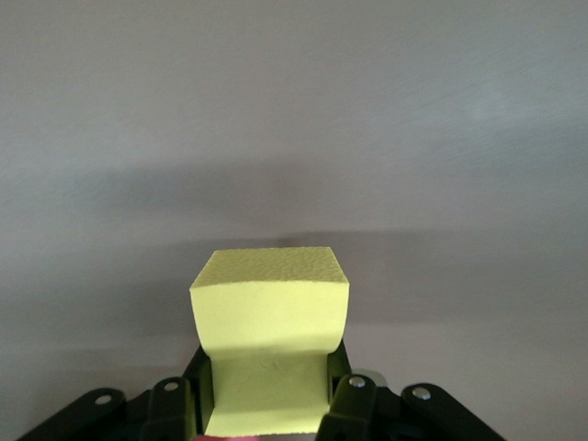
From the camera, how far is the spot at column 209, row 95? (in mm) Use a full sentence.
The spot at column 209, row 95 has a depth from the camera of 223 mm.
How far does the camera sit from the spot at column 194, row 163? (in mm) Use a full sentence.
Relative to the camera, the spot at column 194, row 163 sits at a depth of 231 mm.
Range to the spot at column 407, row 233? (in mm) Use a full sentence.
The distance between the camera and the spot at column 407, row 233 comes out to 230 mm.
